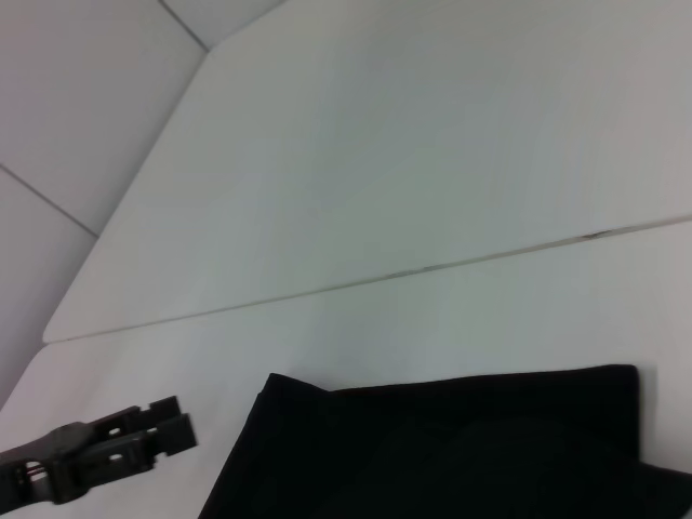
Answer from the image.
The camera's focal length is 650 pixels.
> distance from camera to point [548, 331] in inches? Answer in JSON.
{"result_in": 13.8}
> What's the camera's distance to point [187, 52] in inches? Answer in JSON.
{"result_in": 42.0}
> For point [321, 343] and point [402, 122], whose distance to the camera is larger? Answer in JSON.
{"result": "point [402, 122]"}
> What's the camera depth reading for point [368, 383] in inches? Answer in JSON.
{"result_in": 16.2}
